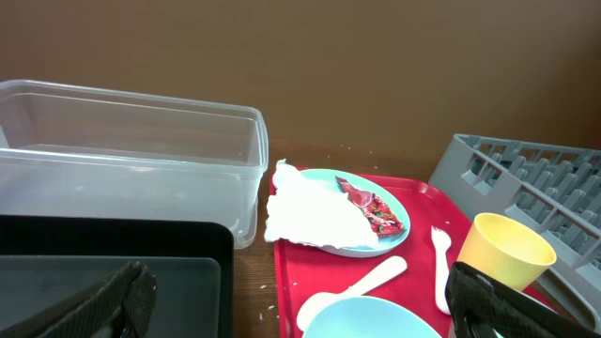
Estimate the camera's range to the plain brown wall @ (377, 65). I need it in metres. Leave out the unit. 0.595
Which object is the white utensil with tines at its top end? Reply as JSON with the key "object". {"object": "fork"}
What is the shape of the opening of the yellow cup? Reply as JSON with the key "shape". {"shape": "round"}
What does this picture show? A table with a red mat holding pale blue dishes, a yellow cup, white utensils, a white napkin or cloth and a crumpled red wrapper, with a clear plastic bin and a dark tray on the left, a grey rack on the right, and dark gripper fingers at the bottom edge.
